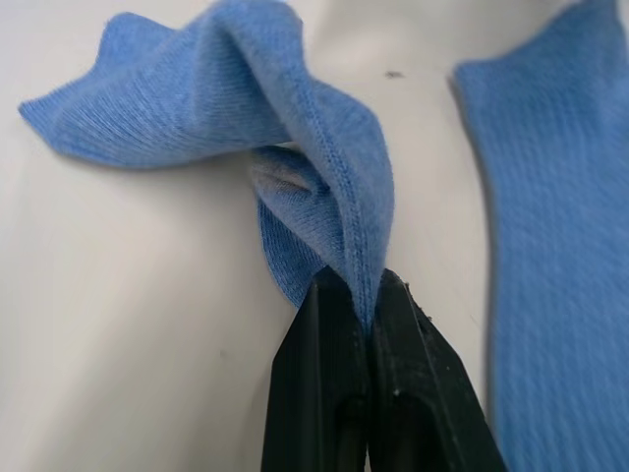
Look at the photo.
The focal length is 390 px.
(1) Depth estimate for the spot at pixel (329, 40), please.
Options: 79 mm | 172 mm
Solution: 172 mm
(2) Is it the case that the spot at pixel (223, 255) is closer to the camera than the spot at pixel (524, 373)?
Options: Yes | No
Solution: No
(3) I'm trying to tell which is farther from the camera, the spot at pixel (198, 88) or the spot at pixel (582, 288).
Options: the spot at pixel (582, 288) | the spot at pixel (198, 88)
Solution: the spot at pixel (582, 288)
